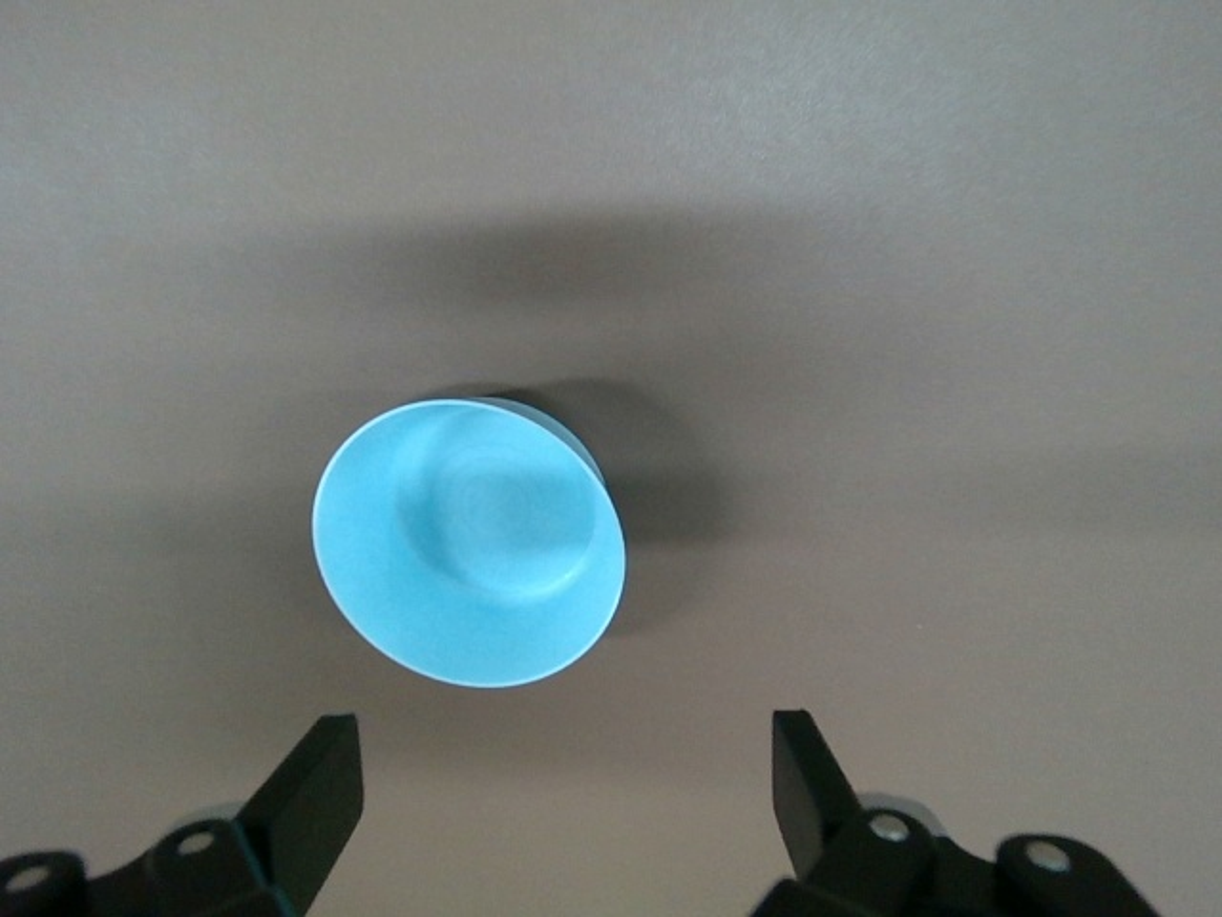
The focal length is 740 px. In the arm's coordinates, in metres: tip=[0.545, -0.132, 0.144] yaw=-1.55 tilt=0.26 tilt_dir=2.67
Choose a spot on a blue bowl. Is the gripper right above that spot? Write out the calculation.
Blue bowl: pixel (468, 535)
Spot straight below the gripper: (632, 479)
Offset right in the image ≈ -0.072 m
Offset up in the image ≈ -0.028 m
Image right, in the arm's axes = (cos(yaw), sin(yaw)) = (cos(-1.55), sin(-1.55)) = (0.021, -1.000)
Image up, in the arm's axes = (-sin(yaw), cos(yaw)) = (1.000, 0.021)
Move = offset right × image right + offset up × image up = -0.072 × (0.021, -1.000) + (-0.028) × (1.000, 0.021) = (-0.030, 0.071) m
Target = tip + move = (0.545, -0.132) + (-0.030, 0.071) = (0.515, -0.061) m
Length of the move = √((-0.030)² + 0.071²) = 0.077 m
Lined up (within 0.02 m)? 0.077 ≥ 0.02, so no
